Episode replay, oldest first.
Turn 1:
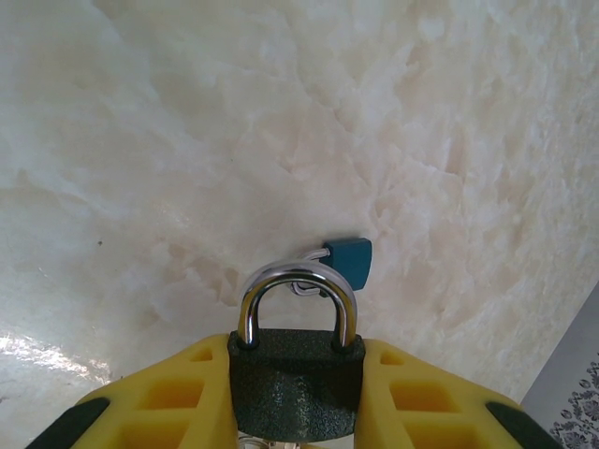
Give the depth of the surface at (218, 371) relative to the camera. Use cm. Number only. 7
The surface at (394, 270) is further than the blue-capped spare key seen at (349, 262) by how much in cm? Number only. 5
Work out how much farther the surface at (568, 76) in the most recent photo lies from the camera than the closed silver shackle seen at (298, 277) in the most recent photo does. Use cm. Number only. 27
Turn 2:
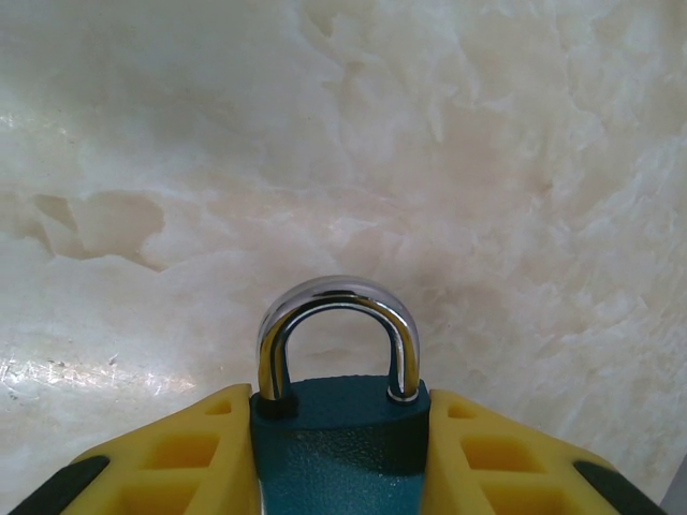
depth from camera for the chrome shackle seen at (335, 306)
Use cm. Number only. 8
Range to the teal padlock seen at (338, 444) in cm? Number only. 8
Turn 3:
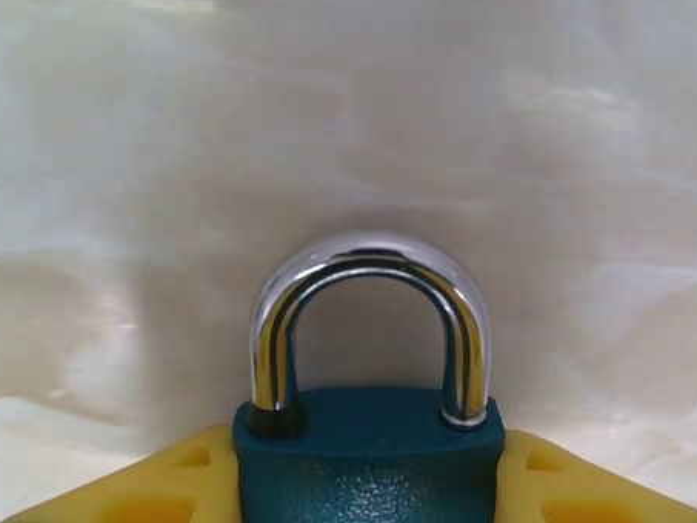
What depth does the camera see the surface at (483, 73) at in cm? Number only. 8
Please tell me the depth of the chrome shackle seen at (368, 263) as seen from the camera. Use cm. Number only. 8
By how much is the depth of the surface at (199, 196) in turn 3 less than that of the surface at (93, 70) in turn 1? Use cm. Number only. 7
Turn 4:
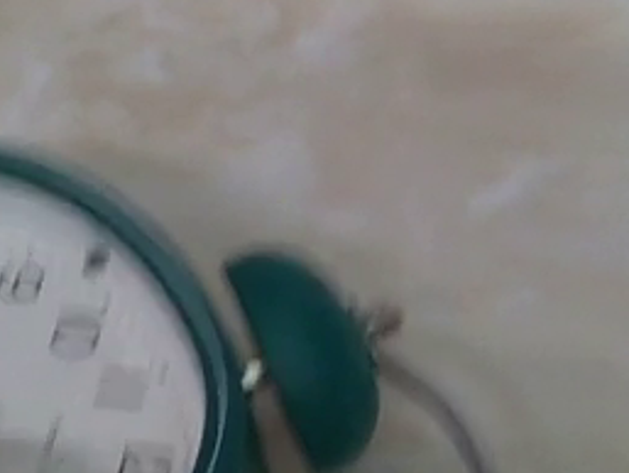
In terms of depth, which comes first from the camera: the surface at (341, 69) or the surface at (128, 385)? surface at (128, 385)
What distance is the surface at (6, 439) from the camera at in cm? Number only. 12
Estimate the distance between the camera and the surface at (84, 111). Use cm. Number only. 23
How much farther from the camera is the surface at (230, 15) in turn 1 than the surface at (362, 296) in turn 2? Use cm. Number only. 9
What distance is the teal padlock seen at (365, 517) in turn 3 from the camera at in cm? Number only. 8
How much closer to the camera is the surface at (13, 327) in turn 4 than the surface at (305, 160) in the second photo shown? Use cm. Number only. 4
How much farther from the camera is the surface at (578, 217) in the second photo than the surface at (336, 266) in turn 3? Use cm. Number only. 18
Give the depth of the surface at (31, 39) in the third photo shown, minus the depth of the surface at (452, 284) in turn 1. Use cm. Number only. -28
